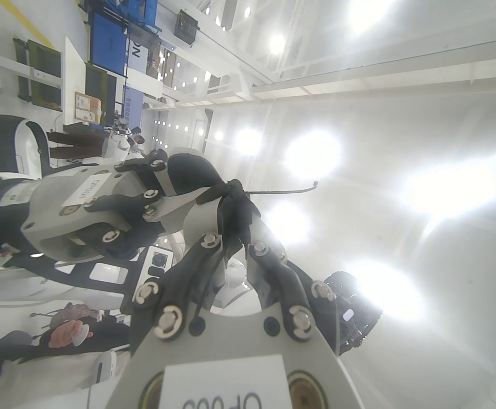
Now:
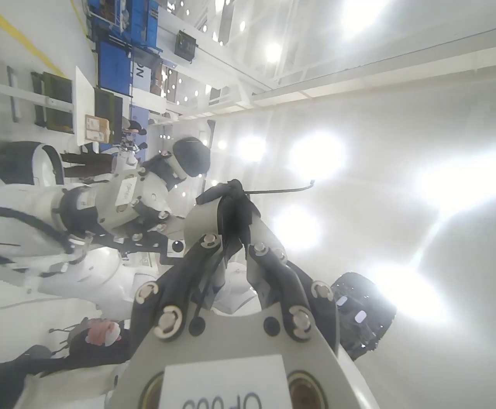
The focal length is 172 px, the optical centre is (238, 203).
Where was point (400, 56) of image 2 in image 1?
[404, 59]
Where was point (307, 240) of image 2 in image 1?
[298, 237]
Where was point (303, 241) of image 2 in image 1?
[293, 237]
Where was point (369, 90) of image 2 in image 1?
[370, 92]
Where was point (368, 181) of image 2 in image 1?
[361, 182]
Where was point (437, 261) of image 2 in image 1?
[419, 263]
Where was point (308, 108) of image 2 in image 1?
[308, 105]
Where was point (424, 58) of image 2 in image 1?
[426, 63]
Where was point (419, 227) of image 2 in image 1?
[405, 230]
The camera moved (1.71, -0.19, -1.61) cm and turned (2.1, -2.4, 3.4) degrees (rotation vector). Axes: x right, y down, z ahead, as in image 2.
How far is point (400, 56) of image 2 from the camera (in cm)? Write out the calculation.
In image 1: (404, 59)
Lens distortion: small
Without the rotation = (404, 59) rotated by (-2.1, 2.4, -3.4) degrees = (404, 54)
Shift in x = 404 - 400 = 4 px, too small to triangulate
Depth by eye ~ 149.5 cm
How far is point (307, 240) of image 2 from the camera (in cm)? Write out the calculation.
In image 1: (298, 237)
Lens distortion: small
Without the rotation = (298, 237) rotated by (-2.1, 2.4, -3.4) degrees = (309, 240)
Shift in x = 309 - 307 = 2 px, too small to triangulate
Depth by eye ~ 257.0 cm
